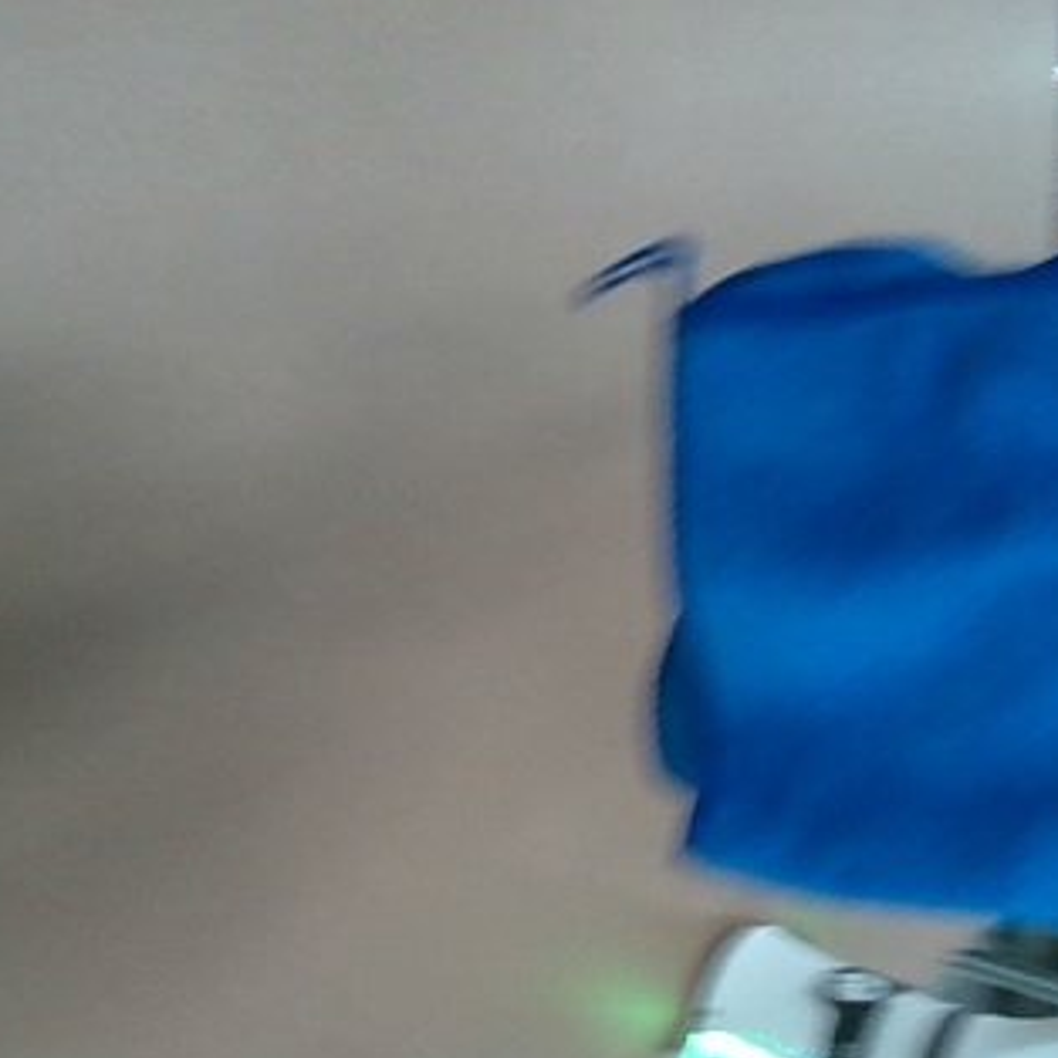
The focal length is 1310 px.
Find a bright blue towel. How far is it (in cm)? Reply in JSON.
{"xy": [927, 698], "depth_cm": 32.3}
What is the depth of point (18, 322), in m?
0.552
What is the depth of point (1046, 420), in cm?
29.7
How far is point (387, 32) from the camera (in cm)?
67.7
